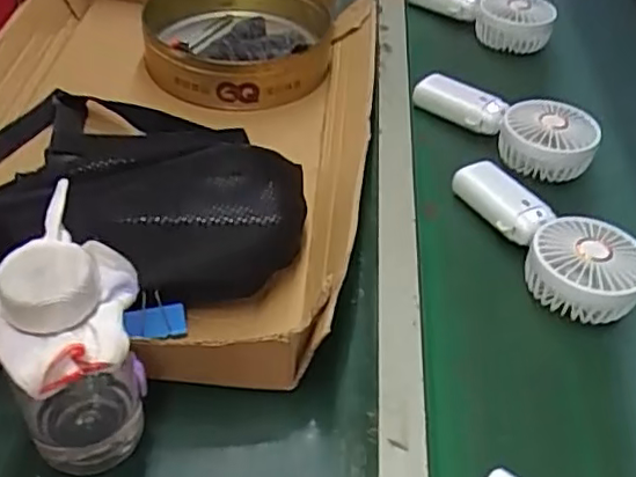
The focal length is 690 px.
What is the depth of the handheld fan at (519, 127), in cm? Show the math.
Edge pixels: (412, 99), (597, 149)
Physical span ≈ 18.9 cm
Apparent span = √((597 - 412)² + (149 - 99)²) = 192 px
Distance = focal length × physical span / apparent span = 690 × 18.9 / 192 = 67.9 cm
